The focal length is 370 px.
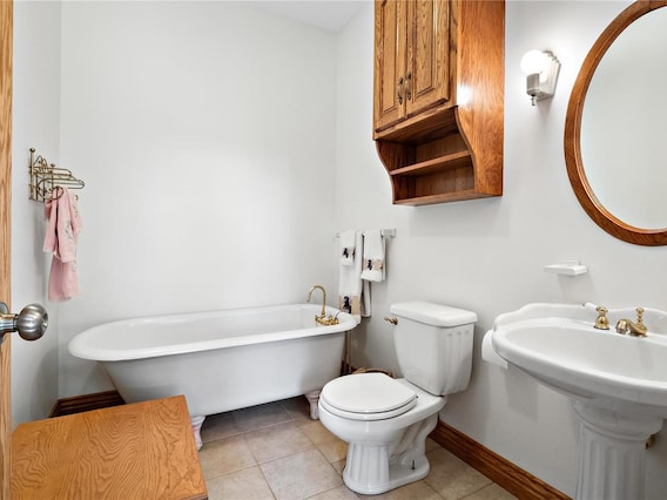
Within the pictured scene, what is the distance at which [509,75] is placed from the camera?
5.56 feet

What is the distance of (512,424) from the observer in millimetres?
1682

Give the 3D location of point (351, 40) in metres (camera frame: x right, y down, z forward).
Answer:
(0.15, -1.71, 3.00)

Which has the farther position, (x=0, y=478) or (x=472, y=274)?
(x=472, y=274)

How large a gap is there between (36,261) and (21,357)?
54cm

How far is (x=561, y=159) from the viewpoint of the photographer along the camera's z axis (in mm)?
1481

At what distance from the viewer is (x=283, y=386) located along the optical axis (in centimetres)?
225

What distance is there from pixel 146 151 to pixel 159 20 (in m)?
0.93

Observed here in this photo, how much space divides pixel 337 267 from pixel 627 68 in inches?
91.7

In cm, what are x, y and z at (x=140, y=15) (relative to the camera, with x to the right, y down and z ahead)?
(-132, -161, 255)

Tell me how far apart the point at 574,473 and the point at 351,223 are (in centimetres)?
207

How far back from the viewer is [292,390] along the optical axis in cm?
228

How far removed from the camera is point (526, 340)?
4.31ft

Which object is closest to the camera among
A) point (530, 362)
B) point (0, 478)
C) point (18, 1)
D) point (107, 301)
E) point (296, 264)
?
point (0, 478)

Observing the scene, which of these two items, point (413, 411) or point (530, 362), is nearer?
point (530, 362)

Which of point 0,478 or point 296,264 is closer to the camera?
point 0,478

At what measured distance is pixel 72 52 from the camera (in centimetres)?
237

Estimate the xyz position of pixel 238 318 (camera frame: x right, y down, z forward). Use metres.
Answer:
(-0.70, 0.51, 2.76)

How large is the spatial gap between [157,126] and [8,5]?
7.14 ft

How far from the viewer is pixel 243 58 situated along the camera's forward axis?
2.89 metres

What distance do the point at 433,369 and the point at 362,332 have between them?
44.1 inches

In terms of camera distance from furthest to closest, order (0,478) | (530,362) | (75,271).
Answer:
(75,271) → (530,362) → (0,478)

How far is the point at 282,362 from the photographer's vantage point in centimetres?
222
